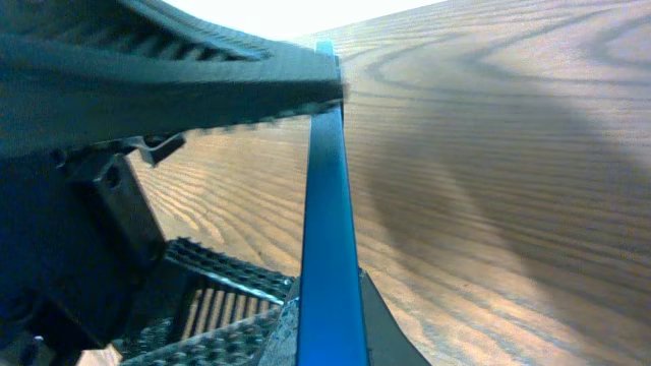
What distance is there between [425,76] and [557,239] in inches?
7.75

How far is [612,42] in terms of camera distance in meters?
0.24

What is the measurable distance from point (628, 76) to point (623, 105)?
2.4 centimetres

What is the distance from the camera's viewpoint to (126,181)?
0.12 meters

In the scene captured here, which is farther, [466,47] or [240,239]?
[240,239]

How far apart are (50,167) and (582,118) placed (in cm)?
29.3

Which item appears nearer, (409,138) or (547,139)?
(547,139)

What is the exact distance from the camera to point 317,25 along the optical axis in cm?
50.1

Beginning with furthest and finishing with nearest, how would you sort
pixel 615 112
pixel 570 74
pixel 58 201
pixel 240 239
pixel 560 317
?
pixel 240 239
pixel 570 74
pixel 615 112
pixel 560 317
pixel 58 201

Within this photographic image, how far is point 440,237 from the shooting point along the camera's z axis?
238 millimetres

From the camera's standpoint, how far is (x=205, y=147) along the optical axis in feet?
1.72

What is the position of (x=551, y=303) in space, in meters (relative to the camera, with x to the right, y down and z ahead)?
(0.128, 0.068, 0.183)

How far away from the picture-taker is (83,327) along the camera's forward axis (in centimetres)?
10.8

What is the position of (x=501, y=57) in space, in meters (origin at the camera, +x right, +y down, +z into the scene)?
(0.158, -0.109, 0.289)

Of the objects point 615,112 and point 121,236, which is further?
point 615,112

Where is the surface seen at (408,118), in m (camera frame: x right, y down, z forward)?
(0.082, -0.060, 0.315)

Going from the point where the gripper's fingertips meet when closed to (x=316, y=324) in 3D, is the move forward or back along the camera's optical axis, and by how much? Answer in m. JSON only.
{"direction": "back", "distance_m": 0.024}

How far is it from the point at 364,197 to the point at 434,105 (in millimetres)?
108

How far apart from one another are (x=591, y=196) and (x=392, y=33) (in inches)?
11.33

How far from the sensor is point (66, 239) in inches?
4.09

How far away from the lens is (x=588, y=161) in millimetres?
210

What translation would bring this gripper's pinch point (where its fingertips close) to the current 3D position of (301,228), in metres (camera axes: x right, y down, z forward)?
(-0.020, 0.010, 0.224)

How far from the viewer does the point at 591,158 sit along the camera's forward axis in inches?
8.23

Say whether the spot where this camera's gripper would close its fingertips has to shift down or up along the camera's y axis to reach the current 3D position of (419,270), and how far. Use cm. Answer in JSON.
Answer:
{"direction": "down", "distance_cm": 2.9}

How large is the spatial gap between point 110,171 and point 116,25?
0.06 meters

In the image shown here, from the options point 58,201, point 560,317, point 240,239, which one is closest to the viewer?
point 58,201

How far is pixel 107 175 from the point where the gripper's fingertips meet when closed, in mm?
84
